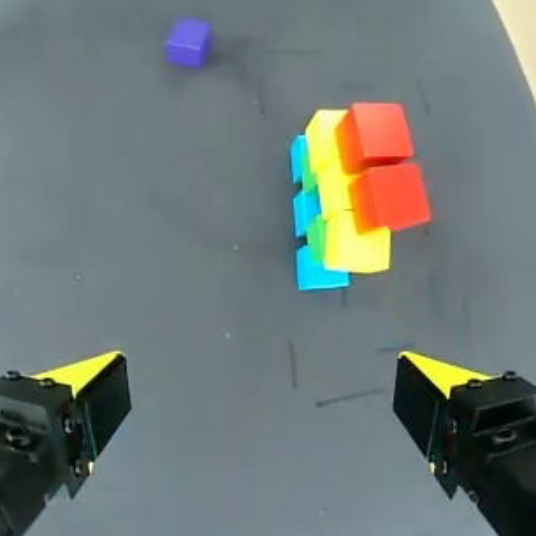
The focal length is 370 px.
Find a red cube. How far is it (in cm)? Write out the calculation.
Location: (391, 197)
Opposite edges: (384, 165), (395, 229)
Span in pixels = √((395 - 384)² + (229 - 165)²) = 65 px
Physical span ≈ 3.2 cm
Depth = focal length · physical span / span in pixels = 370 · 3.2 / 65 = 18.2 cm
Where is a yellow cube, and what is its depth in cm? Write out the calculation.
Location: (355, 250)
Opposite edges: (326, 240), (389, 244)
Span in pixels = √((389 - 326)² + (244 - 240)²) = 63 px
Physical span ≈ 3.6 cm
Depth = focal length · physical span / span in pixels = 370 · 3.6 / 63 = 21.1 cm
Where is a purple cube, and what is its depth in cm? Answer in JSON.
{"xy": [190, 37], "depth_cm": 27.2}
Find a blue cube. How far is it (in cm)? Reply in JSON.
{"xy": [311, 276], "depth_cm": 25.1}
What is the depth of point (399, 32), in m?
0.346
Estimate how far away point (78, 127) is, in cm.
27.5
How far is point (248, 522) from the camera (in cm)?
23.5
